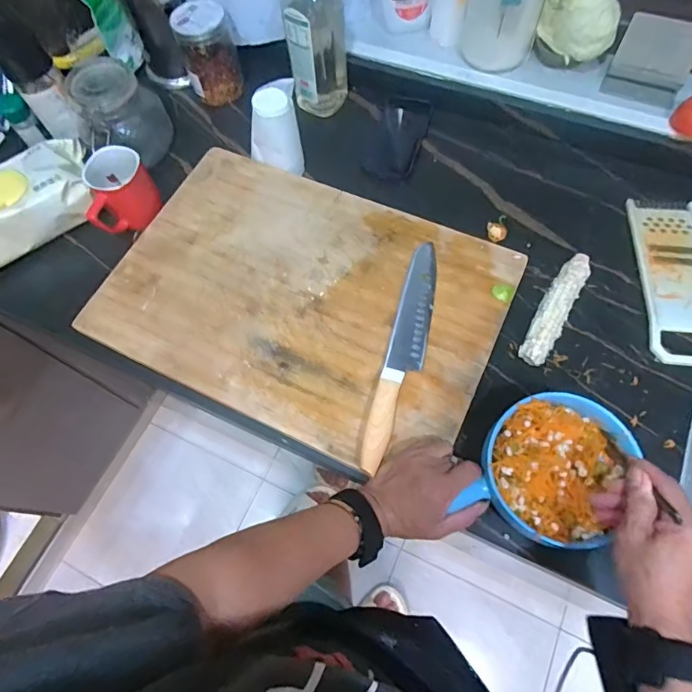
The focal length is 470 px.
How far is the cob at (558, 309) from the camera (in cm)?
58.0
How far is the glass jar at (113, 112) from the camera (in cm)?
67.8
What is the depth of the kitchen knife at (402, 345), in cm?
55.2
